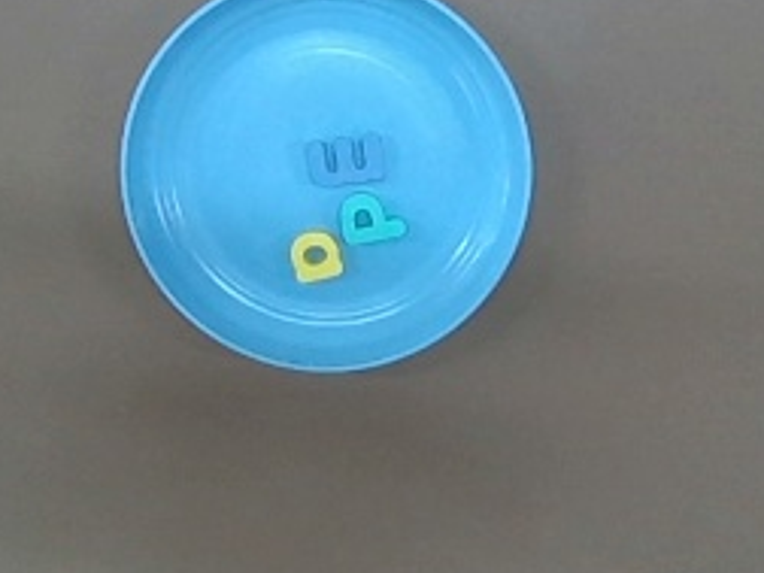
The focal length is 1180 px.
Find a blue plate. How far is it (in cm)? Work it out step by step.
Pixel: (328, 162)
Edges: (143, 77), (507, 259)
Size in pixels = √((507 − 143)² + (259 − 77)²) = 407 px
Real size ≈ 19.7 cm
Depth = focal length × real size ÷ size in pixels = 1180 × 19.7 ÷ 407 = 57.1 cm
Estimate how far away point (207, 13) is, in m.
0.56
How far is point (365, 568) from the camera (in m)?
0.63
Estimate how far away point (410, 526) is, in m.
0.62
